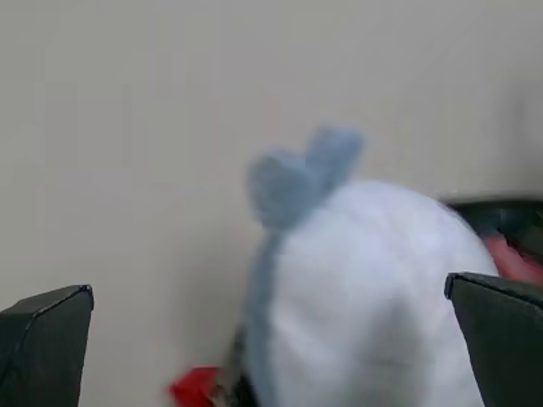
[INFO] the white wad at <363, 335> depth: 11.6 cm
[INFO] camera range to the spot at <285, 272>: 12.0 cm
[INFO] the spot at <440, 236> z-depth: 12.4 cm
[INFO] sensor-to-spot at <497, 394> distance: 9.0 cm
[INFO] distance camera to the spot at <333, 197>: 12.7 cm
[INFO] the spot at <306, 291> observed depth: 11.8 cm
